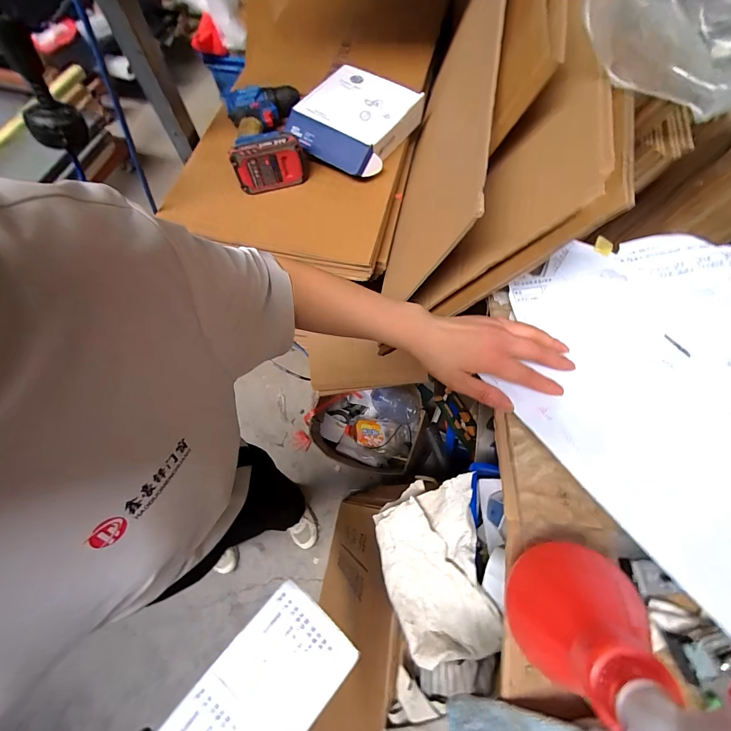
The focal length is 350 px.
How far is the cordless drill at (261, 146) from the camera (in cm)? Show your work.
Edges: (266, 87), (266, 193)
Physical size ≈ 19.9 cm
Size in the image = 193 - 87 = 106 px
Depth = focal length · physical size / size in the image = 350 · 19.9 / 106 = 65.7 cm
